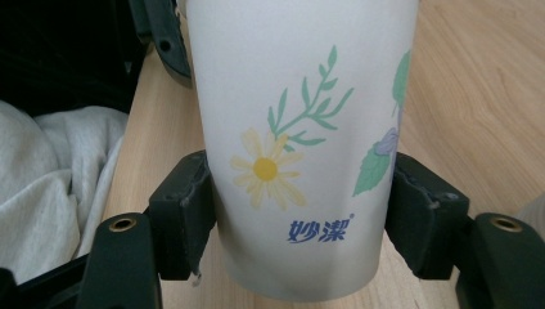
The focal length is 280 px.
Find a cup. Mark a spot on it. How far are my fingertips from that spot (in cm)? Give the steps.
Where the fingertips would meet: pixel (293, 170), depth ≈ 11.2 cm
Cup: pixel (301, 61), depth ≈ 5.6 cm
Forward = object depth − fingertip depth = 5.6 − 11.2 = -5.6 cm
Right of the fingertips ≈ -0.3 cm
Down from the fingertips ≈ -2.5 cm
Total distance = √(forward² + right² + down²) = √((-5.6)² + (-0.3)² + (-2.5)²) = 6.1 cm
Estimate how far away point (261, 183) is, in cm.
6.9
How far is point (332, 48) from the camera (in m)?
0.055
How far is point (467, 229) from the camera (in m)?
0.066
